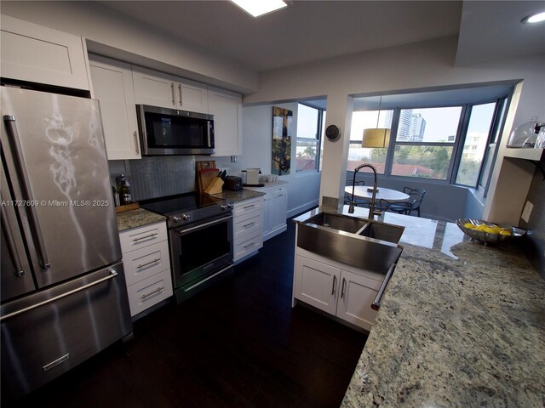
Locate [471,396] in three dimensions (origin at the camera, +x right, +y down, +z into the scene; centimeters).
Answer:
(54, 52, 63)

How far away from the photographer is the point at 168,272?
6.98ft

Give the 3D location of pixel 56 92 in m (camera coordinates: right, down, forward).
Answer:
(-1.55, -0.80, 1.65)

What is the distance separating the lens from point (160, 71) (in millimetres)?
2240

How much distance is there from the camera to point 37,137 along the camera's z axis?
121cm

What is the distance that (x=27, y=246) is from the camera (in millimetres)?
1247

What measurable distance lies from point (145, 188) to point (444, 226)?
115 inches

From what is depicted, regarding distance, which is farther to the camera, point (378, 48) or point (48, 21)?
point (378, 48)

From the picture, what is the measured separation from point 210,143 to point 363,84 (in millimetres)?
1727

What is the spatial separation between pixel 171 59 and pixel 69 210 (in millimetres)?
1559

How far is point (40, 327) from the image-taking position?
52.9 inches

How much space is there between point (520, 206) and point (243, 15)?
2469mm

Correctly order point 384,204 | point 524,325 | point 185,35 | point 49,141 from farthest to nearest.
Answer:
point 384,204 > point 185,35 > point 49,141 > point 524,325

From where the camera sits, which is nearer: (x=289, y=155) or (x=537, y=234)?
(x=537, y=234)

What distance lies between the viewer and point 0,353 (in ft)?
3.99

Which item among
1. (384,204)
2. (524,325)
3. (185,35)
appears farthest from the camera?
(384,204)

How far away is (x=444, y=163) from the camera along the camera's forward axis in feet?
15.8

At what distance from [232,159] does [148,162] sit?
123 cm

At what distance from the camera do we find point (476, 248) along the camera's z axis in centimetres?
154

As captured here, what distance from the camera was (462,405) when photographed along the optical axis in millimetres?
601

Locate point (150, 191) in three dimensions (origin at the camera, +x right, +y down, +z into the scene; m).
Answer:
(-1.36, -0.14, 2.57)

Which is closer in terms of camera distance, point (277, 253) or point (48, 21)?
point (48, 21)

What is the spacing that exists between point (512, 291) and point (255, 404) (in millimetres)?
1509
